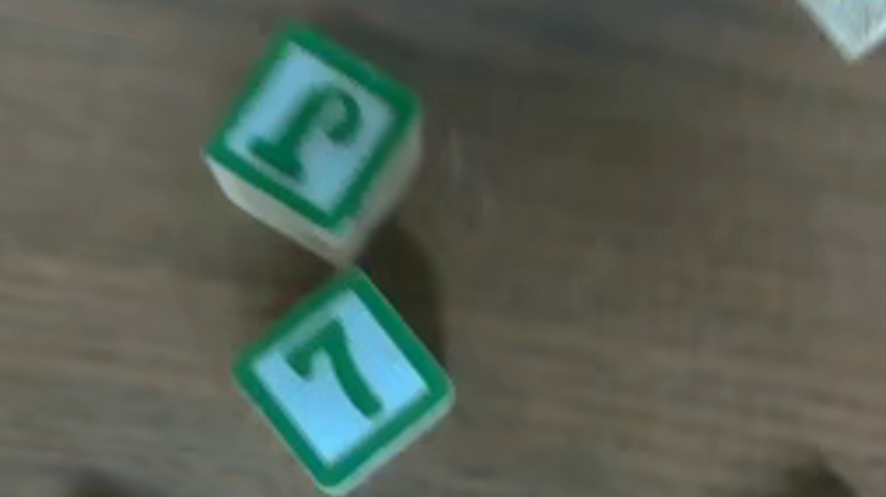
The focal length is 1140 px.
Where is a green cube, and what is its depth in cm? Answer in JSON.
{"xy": [344, 379], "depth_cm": 20.1}
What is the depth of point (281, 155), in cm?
20.5
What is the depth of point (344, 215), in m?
0.204
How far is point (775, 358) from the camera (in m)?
0.230
